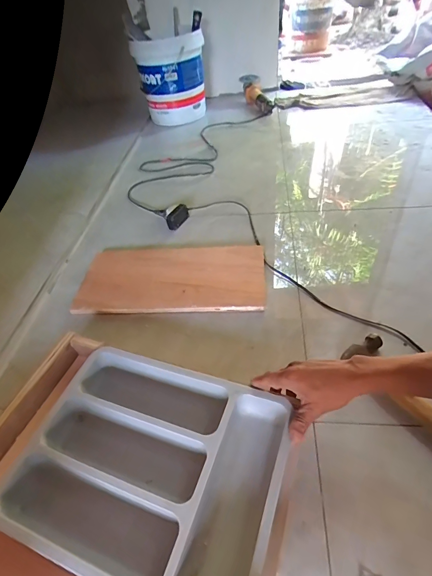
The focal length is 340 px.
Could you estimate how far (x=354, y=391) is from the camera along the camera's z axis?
0.440 meters

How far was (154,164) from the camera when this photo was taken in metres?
1.289

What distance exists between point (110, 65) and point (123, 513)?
5.564 feet

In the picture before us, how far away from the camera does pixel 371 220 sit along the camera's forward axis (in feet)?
2.856

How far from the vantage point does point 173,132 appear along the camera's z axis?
1530mm

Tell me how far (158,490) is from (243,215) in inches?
28.41

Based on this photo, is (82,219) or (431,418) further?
(82,219)

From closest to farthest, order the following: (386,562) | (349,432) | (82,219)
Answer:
(386,562) < (349,432) < (82,219)

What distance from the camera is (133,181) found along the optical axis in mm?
1235

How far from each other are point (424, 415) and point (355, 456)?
0.123 metres

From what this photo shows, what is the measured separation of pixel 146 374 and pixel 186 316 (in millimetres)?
167

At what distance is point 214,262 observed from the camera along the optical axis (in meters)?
0.825

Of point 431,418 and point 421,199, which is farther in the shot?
point 421,199

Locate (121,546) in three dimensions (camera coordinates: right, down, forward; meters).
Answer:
(-0.120, 0.332, 0.432)

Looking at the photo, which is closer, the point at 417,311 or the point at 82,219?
the point at 417,311

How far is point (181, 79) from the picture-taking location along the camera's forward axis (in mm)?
1516

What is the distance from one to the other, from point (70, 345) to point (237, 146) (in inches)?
43.64

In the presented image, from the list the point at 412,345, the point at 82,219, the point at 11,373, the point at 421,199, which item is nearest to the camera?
the point at 412,345

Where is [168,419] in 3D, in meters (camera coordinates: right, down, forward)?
(-0.083, 0.228, 0.582)

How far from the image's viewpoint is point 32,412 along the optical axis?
58.9 cm

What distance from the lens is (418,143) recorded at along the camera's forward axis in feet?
3.856

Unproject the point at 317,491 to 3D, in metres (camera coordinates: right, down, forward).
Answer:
(0.141, 0.282, 0.467)

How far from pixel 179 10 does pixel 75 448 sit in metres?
1.885
